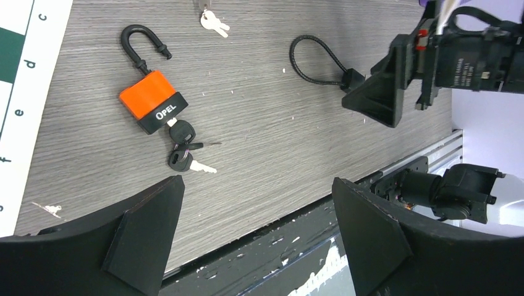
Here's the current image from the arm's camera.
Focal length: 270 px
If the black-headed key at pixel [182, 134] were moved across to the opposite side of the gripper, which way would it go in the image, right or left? Right
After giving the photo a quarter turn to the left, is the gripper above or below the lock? Above
